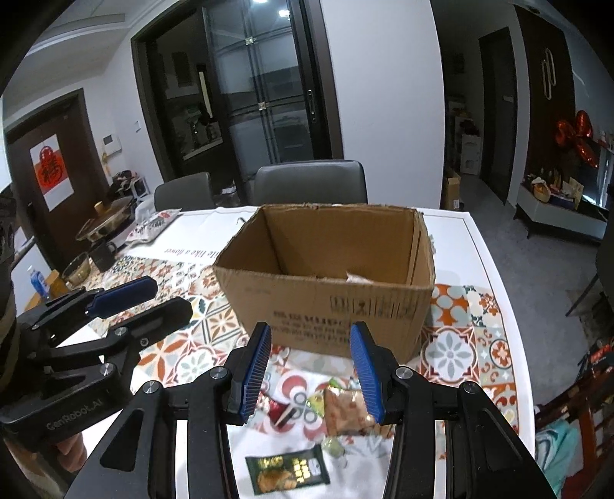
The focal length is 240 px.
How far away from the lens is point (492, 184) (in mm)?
2254

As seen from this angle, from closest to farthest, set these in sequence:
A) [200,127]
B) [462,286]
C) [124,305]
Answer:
[124,305]
[462,286]
[200,127]

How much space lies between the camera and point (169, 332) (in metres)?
0.110

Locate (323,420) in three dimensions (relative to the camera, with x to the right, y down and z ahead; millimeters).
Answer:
(15, 186, 239)

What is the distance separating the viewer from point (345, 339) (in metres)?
0.264

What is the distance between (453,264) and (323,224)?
0.275 metres

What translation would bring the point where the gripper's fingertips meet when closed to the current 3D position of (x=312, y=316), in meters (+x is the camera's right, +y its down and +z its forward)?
(0.001, 0.019, 0.120)

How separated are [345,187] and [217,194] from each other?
2.122 m

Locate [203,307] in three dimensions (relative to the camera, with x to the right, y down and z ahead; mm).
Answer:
(-205, 82, 416)

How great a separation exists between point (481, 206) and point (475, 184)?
69.6 cm

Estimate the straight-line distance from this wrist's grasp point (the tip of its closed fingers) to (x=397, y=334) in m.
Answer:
0.141

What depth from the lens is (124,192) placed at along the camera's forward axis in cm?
158.7

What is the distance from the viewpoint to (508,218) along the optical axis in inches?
67.97

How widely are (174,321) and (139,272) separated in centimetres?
61.4

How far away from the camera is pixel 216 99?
126.8cm

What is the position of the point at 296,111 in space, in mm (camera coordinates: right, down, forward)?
(-91, -946, 1247)

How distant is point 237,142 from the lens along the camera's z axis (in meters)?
1.477

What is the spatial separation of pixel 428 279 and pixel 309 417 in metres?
0.209

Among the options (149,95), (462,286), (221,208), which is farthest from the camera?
(149,95)

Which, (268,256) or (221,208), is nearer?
(268,256)

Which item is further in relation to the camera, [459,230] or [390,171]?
[390,171]

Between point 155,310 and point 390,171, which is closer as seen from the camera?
point 155,310

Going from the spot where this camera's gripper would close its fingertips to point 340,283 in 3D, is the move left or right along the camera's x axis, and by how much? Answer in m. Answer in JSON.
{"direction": "right", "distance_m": 0.025}

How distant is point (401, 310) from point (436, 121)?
1.267 metres

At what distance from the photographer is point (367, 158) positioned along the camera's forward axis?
124.1 cm

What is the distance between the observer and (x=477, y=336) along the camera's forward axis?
27.8 centimetres

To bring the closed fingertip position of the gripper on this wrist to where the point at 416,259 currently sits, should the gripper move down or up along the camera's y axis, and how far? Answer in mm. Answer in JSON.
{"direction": "up", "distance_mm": 44}
